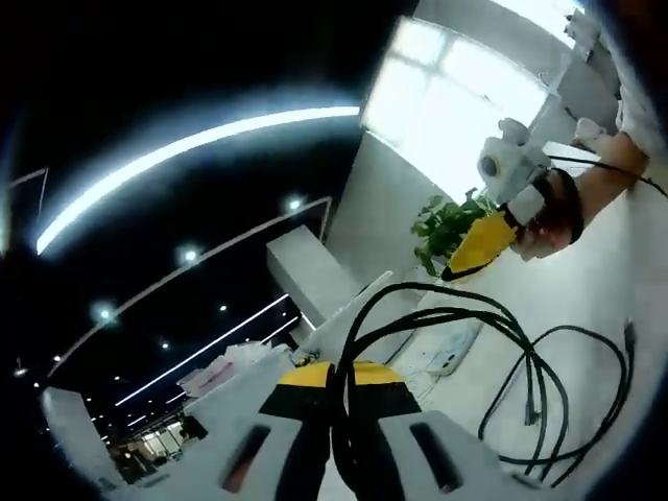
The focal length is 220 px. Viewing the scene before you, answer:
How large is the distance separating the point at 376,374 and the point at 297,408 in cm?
4.1

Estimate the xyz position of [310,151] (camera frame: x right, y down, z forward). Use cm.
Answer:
(-42.5, -138.9, 272.7)

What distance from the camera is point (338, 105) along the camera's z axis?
6.665ft

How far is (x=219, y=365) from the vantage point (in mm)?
550

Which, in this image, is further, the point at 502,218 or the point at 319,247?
the point at 319,247

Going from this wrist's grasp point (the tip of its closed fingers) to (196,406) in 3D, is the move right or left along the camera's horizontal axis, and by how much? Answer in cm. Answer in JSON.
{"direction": "left", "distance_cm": 43.4}

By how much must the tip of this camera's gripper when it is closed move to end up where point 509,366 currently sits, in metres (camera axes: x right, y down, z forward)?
(0.210, 0.088, 0.062)

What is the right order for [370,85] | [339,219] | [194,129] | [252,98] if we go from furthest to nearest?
[339,219], [370,85], [252,98], [194,129]

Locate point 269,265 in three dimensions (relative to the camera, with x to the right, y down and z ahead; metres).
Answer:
(-1.221, 0.182, 3.591)

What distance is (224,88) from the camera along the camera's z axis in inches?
51.61

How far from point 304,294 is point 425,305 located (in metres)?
2.18

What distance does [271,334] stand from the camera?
16.943ft

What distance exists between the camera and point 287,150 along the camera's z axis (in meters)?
2.47

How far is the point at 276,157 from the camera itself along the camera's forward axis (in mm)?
2433

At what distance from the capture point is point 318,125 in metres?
2.45

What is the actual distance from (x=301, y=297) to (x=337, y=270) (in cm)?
67.1

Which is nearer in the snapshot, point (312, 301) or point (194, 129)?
point (194, 129)

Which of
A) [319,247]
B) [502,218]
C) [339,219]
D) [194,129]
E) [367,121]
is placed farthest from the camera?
[339,219]

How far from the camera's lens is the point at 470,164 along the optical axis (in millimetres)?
2002

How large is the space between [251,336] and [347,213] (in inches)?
157.43

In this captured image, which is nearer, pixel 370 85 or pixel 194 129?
pixel 194 129

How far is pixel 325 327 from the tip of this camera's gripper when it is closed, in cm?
55.7

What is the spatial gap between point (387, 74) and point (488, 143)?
2.87 m

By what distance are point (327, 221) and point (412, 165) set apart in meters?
2.29

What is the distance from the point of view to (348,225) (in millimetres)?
4147

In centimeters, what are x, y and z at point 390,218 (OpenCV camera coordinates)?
(74.5, -55.1, 327.6)

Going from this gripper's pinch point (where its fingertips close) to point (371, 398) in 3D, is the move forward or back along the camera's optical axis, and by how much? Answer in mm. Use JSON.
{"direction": "back", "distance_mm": 54}
